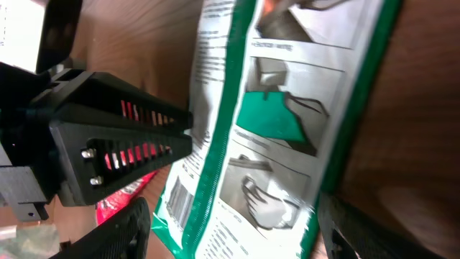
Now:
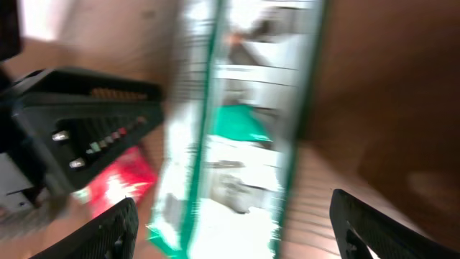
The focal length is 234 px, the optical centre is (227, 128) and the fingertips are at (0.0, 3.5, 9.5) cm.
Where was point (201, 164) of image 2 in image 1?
[218, 157]
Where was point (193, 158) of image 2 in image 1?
[209, 150]
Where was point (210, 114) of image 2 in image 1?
[236, 100]
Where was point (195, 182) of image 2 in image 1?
[210, 177]
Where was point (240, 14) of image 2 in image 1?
out of view
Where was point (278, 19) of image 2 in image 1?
out of view
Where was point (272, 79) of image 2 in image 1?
[315, 60]
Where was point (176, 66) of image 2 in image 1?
[201, 39]
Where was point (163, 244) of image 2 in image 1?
[168, 237]
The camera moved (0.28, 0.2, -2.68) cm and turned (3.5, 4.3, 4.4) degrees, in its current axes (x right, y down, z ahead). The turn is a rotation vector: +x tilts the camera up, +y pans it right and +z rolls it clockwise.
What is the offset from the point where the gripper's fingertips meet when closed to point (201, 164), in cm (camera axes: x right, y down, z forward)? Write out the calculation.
In image 1: (218, 157)
Lens distortion: small
With the camera's turn undone = (218, 157) rotated by (-3.5, -4.3, -4.4) degrees = (203, 173)
Parallax in y = 173 − 164 = 9 px, too small to triangulate
Depth by eye ≈ 17.4 cm
Right of the camera = (x − centre x) × depth ÷ focal length = (201 − 227) × 17.4 ÷ 234 = -1.9 cm
Down from the camera = (y − centre y) × depth ÷ focal length = (164 − 128) × 17.4 ÷ 234 = 2.7 cm
From the fingertips = (right, down, depth) − fingertips = (-1.9, 2.7, 17.4) − (0.0, 3.5, 9.5) = (-1.9, -0.8, 7.9) cm
Is that point where the fingertips would close? no
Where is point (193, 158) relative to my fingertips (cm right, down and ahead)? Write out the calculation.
In image 1: (209, 150)
Lens distortion: small
With the camera's turn undone = (209, 150) rotated by (-3.5, -4.3, -4.4) degrees = (193, 167)
Parallax in y = 167 − 158 = 9 px, too small to triangulate
Depth by eye ≈ 18.3 cm
Right of the camera = (x − centre x) × depth ÷ focal length = (193 − 227) × 18.3 ÷ 234 = -2.7 cm
Down from the camera = (y − centre y) × depth ÷ focal length = (158 − 128) × 18.3 ÷ 234 = 2.3 cm
From the fingertips = (right, down, depth) − fingertips = (-2.7, 2.3, 18.3) − (0.0, 3.5, 9.5) = (-2.7, -1.2, 8.8) cm
Is that point where the fingertips would close? no
